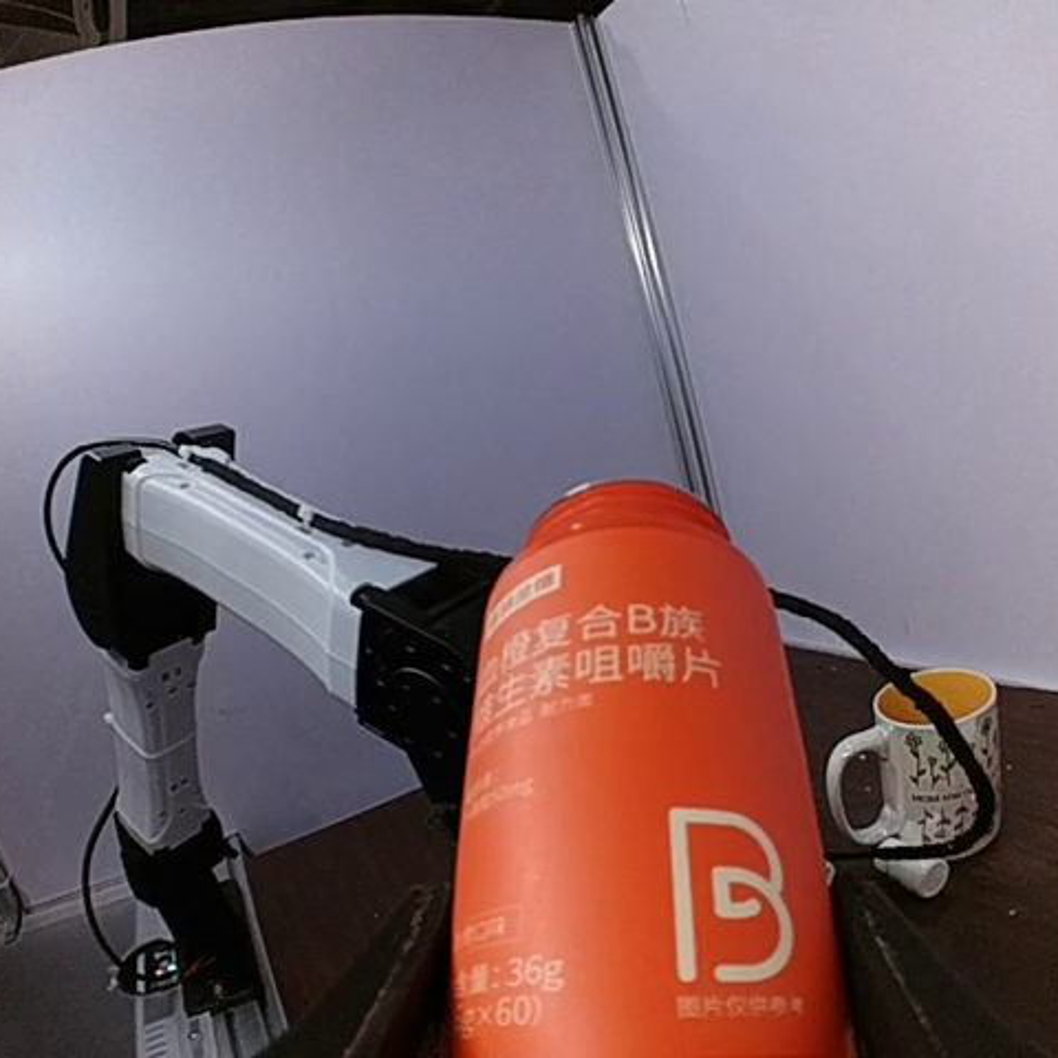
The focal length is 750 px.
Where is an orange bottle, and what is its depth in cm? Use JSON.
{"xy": [644, 913], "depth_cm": 7.2}
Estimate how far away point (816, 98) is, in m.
0.706
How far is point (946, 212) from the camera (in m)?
0.635
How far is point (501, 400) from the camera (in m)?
0.900
